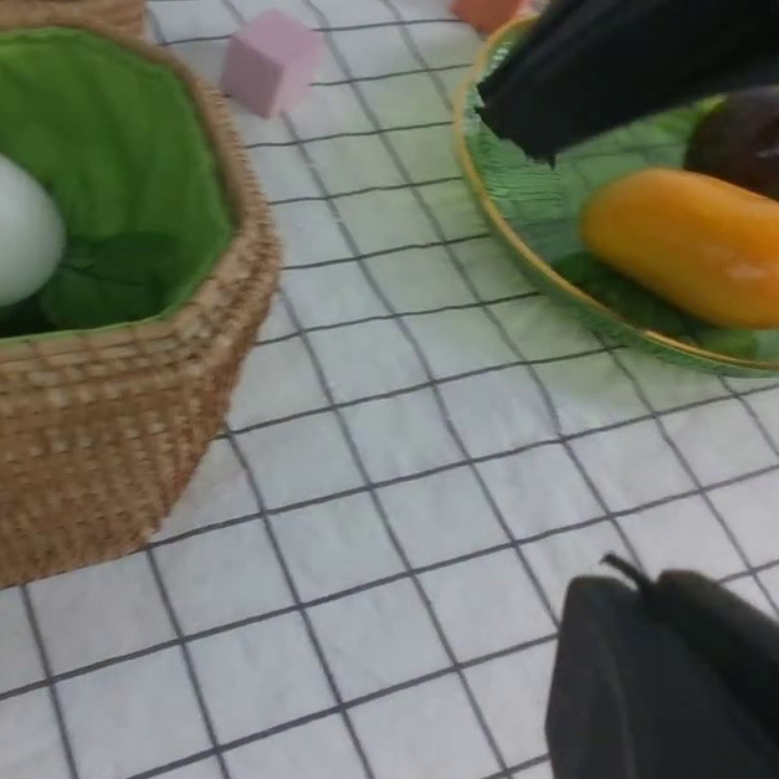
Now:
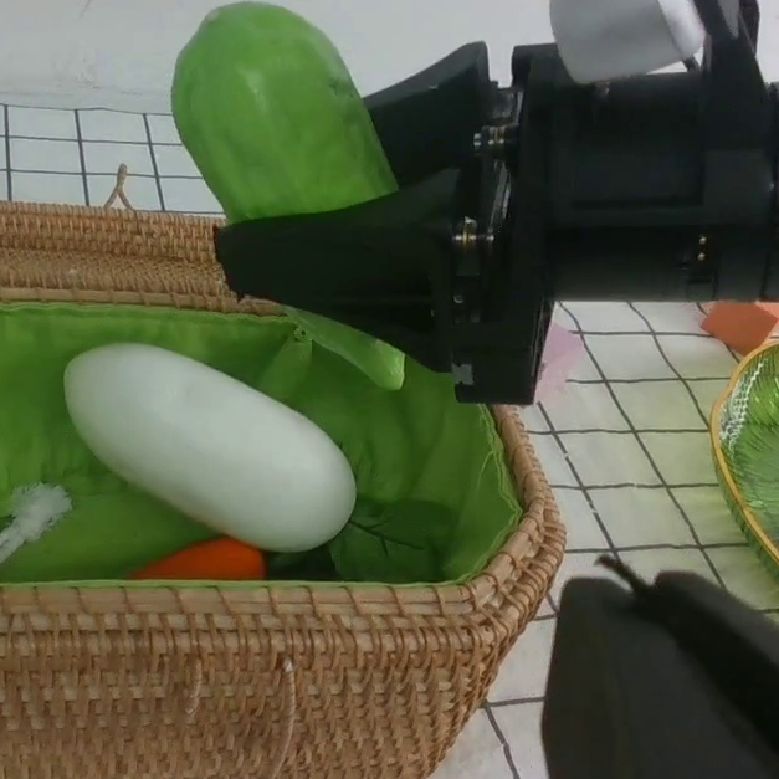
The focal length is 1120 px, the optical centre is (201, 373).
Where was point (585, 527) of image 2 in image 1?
[328, 238]
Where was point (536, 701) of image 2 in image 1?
[280, 421]
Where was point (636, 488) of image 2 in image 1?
[382, 191]
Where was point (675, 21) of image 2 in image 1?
moved
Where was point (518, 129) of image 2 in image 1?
moved
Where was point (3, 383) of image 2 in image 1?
out of view
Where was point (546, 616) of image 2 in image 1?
[290, 337]
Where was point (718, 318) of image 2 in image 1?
out of view
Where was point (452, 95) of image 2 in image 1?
moved
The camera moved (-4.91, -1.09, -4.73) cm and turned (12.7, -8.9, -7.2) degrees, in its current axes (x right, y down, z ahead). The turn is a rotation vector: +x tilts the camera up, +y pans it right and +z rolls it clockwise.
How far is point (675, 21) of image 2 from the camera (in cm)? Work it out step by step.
Match in image 1: it moved, so can't triangulate
Depth by eye ≈ 22.1 cm
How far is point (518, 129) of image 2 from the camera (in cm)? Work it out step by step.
Match in image 1: it moved, so can't triangulate
Depth by eye ≈ 27.7 cm
